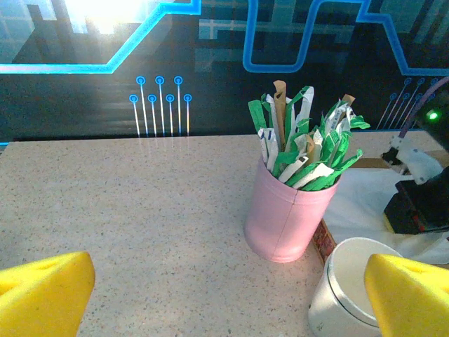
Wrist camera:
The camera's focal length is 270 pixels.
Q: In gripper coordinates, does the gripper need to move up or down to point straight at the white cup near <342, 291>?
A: It's down.
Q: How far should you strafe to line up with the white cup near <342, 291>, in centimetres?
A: Approximately 10.4 centimetres to the right.
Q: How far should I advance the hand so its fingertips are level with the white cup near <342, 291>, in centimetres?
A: 10.4 centimetres forward.
